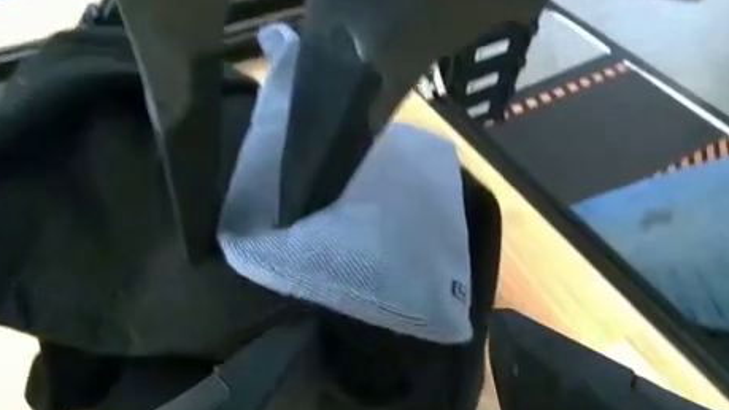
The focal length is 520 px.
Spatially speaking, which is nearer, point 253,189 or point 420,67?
point 420,67

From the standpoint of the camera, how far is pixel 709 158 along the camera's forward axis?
152.8 cm

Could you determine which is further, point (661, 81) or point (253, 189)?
point (661, 81)

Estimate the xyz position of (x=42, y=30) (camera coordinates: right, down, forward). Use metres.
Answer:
(-0.261, -0.140, 0.416)

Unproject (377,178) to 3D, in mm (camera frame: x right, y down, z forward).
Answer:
(4, -8, 156)

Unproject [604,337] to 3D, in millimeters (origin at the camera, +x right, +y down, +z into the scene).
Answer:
(130, 72, 276)

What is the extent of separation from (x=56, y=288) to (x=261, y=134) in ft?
0.240

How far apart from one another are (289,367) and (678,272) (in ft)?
2.163

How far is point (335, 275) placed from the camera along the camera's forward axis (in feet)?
0.390

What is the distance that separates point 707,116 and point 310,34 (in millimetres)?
1898

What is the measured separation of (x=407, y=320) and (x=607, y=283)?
22.0 centimetres

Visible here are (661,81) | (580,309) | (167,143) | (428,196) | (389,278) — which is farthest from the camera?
(661,81)

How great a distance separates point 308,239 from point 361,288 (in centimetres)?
1.7

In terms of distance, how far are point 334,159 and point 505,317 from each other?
51mm

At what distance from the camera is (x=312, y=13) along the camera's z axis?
13.2 cm

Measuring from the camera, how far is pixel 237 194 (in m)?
0.135

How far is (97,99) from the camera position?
164 millimetres

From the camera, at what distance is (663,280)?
61.4cm

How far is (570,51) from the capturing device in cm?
186.8

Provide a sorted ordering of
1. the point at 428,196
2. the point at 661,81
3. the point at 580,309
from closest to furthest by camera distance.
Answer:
1. the point at 428,196
2. the point at 580,309
3. the point at 661,81

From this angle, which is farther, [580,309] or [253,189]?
[580,309]

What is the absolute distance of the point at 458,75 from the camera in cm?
55.9

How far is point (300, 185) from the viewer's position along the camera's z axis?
126 millimetres
